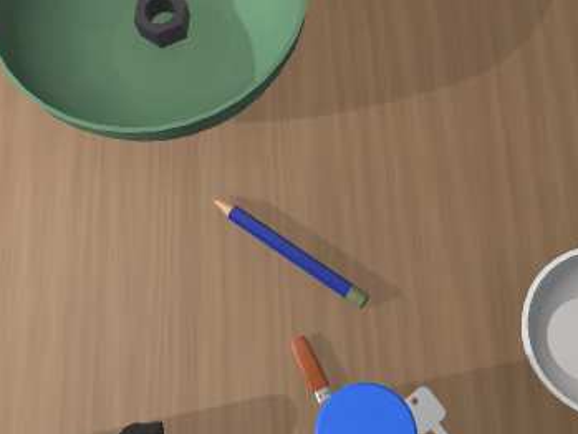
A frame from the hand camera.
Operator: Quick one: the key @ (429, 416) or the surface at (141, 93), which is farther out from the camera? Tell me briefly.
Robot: The surface at (141, 93) is deeper.
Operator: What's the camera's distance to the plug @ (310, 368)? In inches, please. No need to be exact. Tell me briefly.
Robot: Roughly 16in.
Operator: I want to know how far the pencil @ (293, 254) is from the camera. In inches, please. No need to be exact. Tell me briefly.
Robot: About 17in from the camera.
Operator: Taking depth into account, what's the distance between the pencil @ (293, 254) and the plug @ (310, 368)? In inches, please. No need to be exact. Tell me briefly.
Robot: Estimated: 3in.
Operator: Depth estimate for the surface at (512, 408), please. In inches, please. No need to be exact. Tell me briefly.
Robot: 15in, roughly.
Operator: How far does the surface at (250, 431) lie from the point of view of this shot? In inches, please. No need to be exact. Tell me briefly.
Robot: Somewhere near 16in.
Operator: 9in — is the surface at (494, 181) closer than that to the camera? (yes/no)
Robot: no
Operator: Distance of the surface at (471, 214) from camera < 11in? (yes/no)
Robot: no
